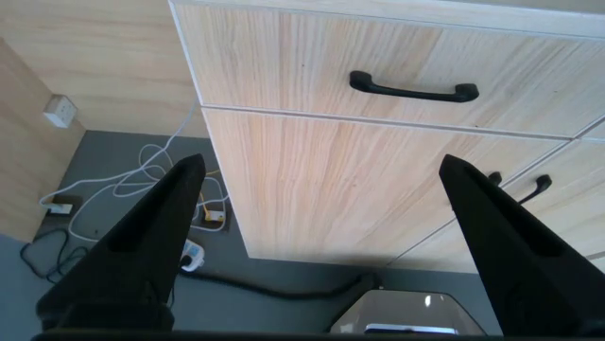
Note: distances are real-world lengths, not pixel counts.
How distant is pixel (397, 93) from pixel (158, 112)? A rough figure will do. Tell me briefly.
Between pixel (158, 112) and pixel (397, 93), the distance is 96 centimeters.
Compute the norm of the vector from pixel (540, 166) to pixel (435, 51). A rough figure will do. Answer in a sentence.
Pixel (435, 51) lies at a distance from pixel (540, 166) of about 28 centimeters.
Calculate the distance from pixel (418, 260) to pixel (346, 232). A rough figure will do. Answer in a sentence.
Measured point to point, pixel (418, 260) and pixel (346, 232) are 34 centimeters apart.
Check whether the distance from the camera to pixel (397, 93) is below 20 centimeters.
no
Depth of pixel (346, 232) from the viewer? A rough figure will do. Answer in a sentence.
From where the picture was taken, pixel (346, 232) is about 70 centimeters away.
Could you estimate how much farther pixel (158, 112) is from the camera than pixel (435, 51)? A rough figure will do. Answer in a sentence.
Along the optical axis, pixel (158, 112) lies beyond pixel (435, 51) by 78 centimeters.
Which one is more in the foreground, pixel (77, 95) or pixel (540, 166)? Answer in a sentence.
Between pixel (77, 95) and pixel (540, 166), the one more in the foreground is pixel (540, 166).
Please tell me the depth of pixel (418, 260) as seen from the camera. A rough figure will do. Answer in a sentence.
From where the picture was taken, pixel (418, 260) is about 91 centimeters away.
